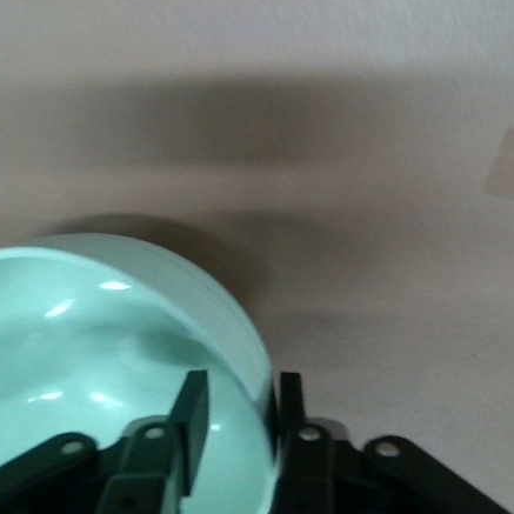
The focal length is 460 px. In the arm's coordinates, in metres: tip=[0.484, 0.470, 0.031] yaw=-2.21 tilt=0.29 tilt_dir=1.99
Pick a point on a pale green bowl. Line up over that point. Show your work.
Pale green bowl: at (75, 332)
Spot straight below the gripper: (262, 340)
Offset right in the image ~ -0.076 m
Offset up in the image ~ 0.008 m
Image right, in the arm's axes = (cos(yaw), sin(yaw)) = (cos(-2.21), sin(-2.21)) = (-0.597, -0.803)
Image up, in the arm's axes = (-sin(yaw), cos(yaw)) = (0.803, -0.597)
Move = offset right * image right + offset up * image up = -0.076 * (-0.597, -0.803) + 0.008 * (0.803, -0.597) = (0.052, 0.056) m
Goal = tip + move = (0.484, 0.470) + (0.052, 0.056) = (0.536, 0.526) m
Length of the move = sqrt(0.052**2 + 0.056**2) = 0.076 m
Lined up already (within 0.02 m)? 0.076 >= 0.02, so no
